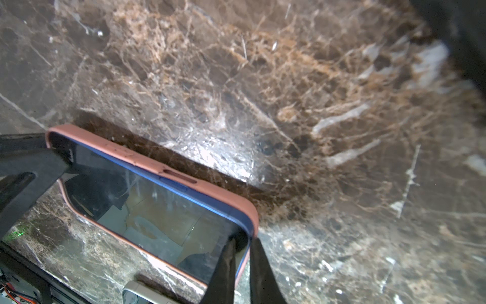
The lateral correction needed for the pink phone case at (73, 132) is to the left.
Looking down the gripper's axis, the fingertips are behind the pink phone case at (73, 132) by four centimetres.
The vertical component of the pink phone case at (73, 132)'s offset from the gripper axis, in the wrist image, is five centimetres up.
